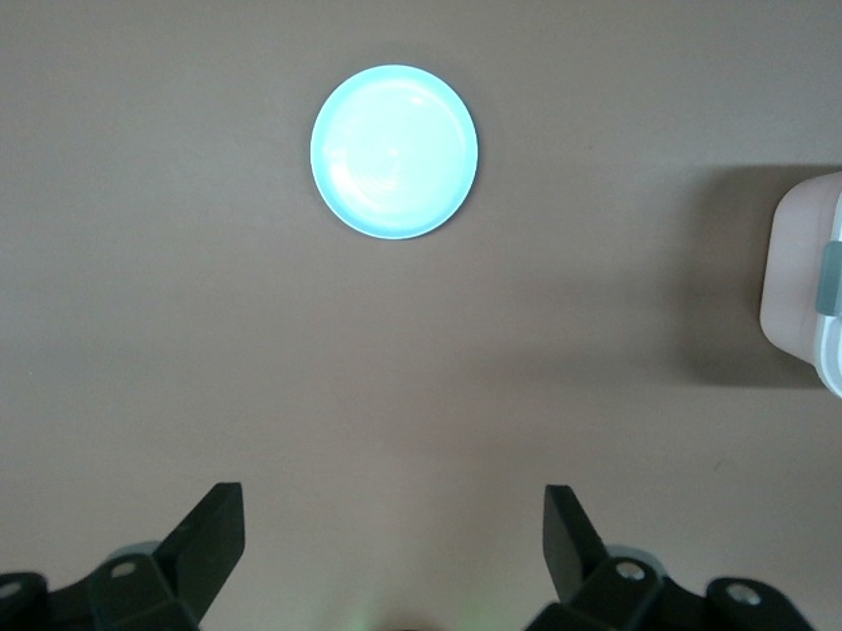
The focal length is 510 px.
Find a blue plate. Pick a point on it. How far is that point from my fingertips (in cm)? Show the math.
Where the fingertips would meet: pixel (393, 513), depth ≈ 16.4 cm
Blue plate: pixel (392, 145), depth ≈ 57.2 cm
Forward = object depth − fingertip depth = 57.2 − 16.4 = 40.8 cm
Right of the fingertips ≈ -2.6 cm
Down from the fingertips ≈ -26.0 cm
Distance = √(forward² + right² + down²) = √(40.8² + (-2.6)² + (-26.0)²) = 48.4 cm
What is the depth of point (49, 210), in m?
0.607
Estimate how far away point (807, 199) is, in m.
0.505
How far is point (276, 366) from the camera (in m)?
0.632
